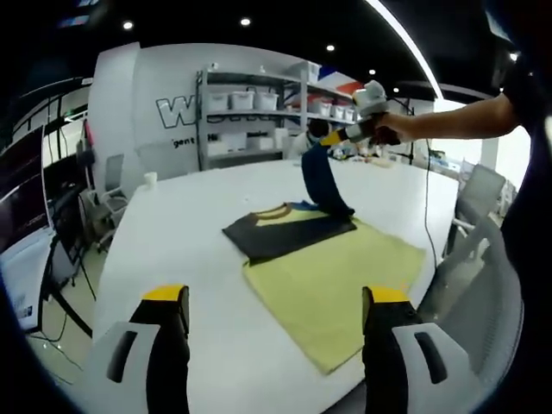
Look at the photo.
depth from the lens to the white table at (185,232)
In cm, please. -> 43.4 cm or so.
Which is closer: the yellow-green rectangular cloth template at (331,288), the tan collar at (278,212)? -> the yellow-green rectangular cloth template
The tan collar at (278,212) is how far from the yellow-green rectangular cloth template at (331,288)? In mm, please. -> That's roughly 304 mm.
